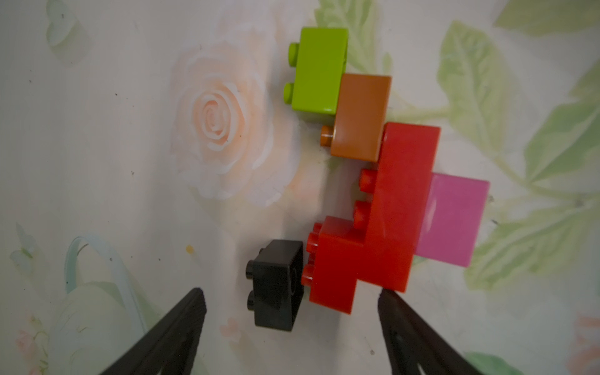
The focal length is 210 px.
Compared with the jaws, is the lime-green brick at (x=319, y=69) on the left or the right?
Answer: right
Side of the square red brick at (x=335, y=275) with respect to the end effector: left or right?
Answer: right
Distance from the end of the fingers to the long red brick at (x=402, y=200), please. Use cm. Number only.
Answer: 6.3
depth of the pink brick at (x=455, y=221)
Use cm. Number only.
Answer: 8.5
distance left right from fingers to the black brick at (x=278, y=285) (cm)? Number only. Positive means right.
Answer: -0.8
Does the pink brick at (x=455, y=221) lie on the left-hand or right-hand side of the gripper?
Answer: right
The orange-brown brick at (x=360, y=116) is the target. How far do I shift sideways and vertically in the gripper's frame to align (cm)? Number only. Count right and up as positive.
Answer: [2.8, 7.1]
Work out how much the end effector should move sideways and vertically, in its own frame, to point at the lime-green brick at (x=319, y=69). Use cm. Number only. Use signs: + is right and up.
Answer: [1.1, 8.7]
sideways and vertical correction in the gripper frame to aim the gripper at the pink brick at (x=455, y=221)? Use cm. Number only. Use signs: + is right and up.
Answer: [6.5, 3.6]
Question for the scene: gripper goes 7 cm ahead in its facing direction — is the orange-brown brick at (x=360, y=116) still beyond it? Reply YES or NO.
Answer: NO.
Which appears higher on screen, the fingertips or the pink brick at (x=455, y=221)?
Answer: The pink brick at (x=455, y=221).
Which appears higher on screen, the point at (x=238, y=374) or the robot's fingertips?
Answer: The robot's fingertips.
